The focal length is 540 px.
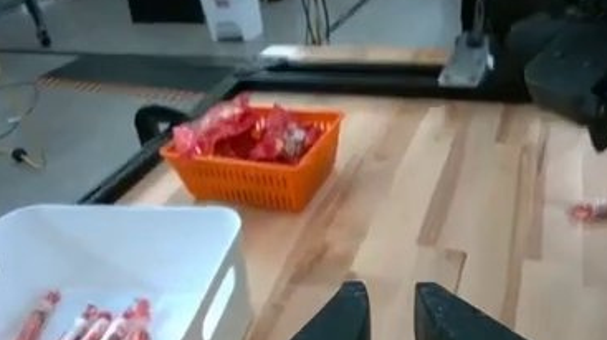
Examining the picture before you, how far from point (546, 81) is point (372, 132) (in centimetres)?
30.9

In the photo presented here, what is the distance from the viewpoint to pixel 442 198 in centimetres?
49.0

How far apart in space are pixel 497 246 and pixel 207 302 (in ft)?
0.79

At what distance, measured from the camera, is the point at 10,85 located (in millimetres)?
3793

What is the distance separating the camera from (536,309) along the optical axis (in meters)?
0.36

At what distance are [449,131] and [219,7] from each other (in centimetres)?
344.4

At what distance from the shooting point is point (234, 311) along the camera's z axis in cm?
36.0

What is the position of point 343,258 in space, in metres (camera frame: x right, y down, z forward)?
(0.034, 0.074, 0.441)

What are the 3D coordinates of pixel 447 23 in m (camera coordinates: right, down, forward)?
(0.921, -0.927, 3.425)

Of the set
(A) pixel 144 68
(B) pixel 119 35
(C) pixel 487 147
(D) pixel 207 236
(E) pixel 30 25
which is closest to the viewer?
(D) pixel 207 236

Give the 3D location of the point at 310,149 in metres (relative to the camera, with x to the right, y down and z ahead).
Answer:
(0.007, -0.019, 0.519)

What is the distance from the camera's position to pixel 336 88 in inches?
28.51

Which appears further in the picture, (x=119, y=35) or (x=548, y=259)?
(x=119, y=35)

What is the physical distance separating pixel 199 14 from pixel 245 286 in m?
4.21

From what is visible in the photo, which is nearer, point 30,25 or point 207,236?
point 207,236

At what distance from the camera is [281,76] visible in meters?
0.77

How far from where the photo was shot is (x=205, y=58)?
3.69 m

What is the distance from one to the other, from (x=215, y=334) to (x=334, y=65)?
527mm

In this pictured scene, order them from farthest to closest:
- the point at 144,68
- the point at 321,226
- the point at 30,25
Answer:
the point at 30,25, the point at 144,68, the point at 321,226

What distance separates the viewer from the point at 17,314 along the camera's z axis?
41.3 centimetres

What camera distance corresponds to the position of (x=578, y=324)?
342 mm

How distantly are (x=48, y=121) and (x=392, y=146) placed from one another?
3.02m
